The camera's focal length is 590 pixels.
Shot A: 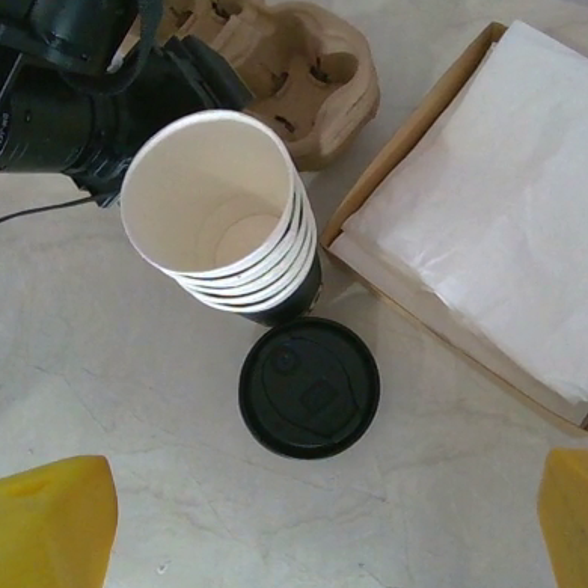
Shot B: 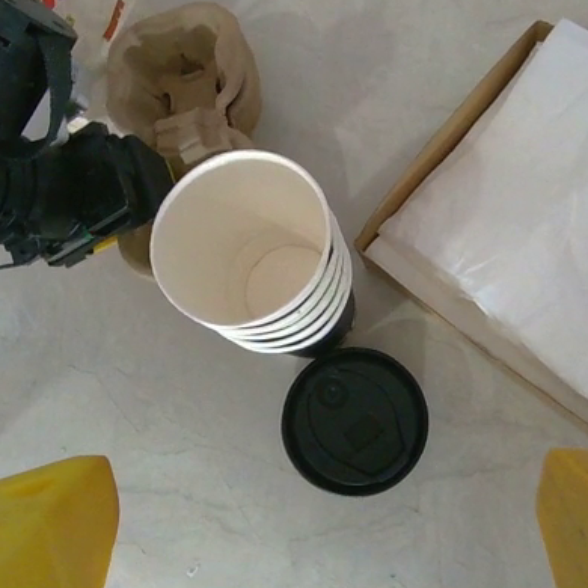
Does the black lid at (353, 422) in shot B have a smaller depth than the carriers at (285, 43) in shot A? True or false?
true
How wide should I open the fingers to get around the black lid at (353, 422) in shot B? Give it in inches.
3.4
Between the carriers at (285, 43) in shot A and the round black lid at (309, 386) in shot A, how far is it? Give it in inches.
10.3
